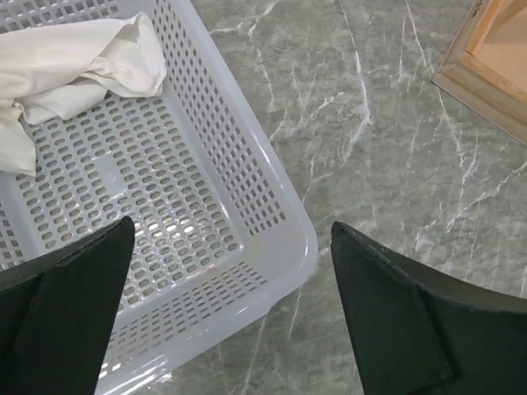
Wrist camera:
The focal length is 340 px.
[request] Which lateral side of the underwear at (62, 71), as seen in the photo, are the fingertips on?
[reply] right
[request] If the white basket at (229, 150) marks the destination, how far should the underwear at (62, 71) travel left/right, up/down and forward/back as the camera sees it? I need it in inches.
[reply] 6.6 right, 3.2 down, 0.6 back
